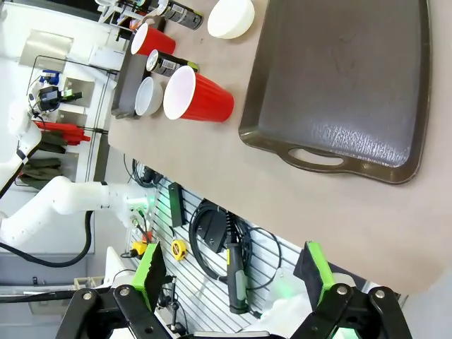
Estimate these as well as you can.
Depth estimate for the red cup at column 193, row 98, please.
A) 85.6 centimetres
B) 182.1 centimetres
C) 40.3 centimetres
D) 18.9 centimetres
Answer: C)
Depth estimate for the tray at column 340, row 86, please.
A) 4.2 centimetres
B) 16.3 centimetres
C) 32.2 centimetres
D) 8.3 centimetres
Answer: C)
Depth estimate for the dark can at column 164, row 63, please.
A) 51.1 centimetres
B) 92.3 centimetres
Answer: A)
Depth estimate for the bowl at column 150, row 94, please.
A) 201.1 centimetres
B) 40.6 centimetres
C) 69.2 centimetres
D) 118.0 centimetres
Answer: C)
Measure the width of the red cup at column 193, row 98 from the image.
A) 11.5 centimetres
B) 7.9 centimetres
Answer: B)
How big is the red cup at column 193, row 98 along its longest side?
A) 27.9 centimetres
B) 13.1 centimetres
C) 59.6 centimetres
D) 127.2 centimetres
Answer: B)
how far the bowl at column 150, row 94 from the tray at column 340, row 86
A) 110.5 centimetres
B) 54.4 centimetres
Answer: B)
